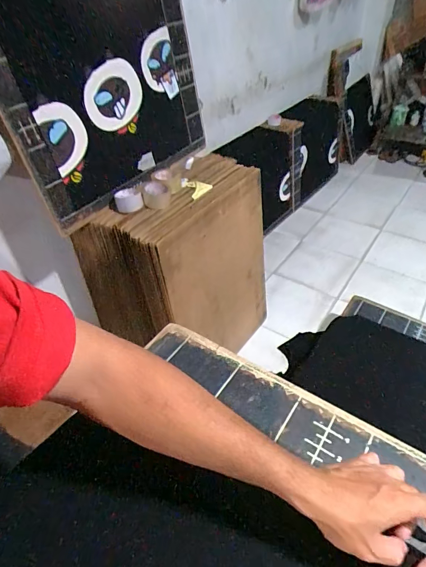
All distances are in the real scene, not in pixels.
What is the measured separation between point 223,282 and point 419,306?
1.03 meters

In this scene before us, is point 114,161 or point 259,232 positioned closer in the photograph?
point 114,161

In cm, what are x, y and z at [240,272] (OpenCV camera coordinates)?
(12.9, -5.0, 168.7)

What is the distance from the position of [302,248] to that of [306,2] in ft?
4.77

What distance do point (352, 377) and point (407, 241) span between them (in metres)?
1.23

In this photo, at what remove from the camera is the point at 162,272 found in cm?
111.4

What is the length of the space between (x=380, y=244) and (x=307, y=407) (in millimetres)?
2139

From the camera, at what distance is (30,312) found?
0.920ft

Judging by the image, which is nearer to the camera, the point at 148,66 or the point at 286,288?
the point at 148,66

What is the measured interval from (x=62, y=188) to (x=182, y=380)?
0.89 m

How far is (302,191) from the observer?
8.831 ft

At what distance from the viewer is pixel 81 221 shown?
113.5cm

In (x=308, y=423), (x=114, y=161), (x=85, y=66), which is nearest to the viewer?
(x=308, y=423)

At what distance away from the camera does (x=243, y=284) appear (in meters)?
1.72

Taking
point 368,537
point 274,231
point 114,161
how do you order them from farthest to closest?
point 274,231 > point 114,161 > point 368,537

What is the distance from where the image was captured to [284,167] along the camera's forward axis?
240.6 centimetres

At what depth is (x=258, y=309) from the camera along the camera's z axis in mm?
1752

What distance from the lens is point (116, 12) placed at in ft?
3.48

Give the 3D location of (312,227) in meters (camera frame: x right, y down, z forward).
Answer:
(0.684, -0.385, 2.504)

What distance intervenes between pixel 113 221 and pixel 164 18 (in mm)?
804

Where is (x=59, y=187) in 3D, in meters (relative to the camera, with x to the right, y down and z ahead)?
(-0.443, -0.278, 1.046)

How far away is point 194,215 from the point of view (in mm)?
1147

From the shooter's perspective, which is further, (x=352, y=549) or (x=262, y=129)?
(x=262, y=129)
